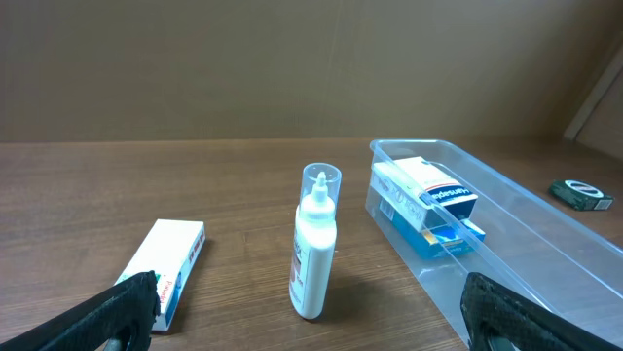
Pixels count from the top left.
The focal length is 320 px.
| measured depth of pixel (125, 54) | 492mm |
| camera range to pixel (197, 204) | 420mm |
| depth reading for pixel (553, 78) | 809mm |
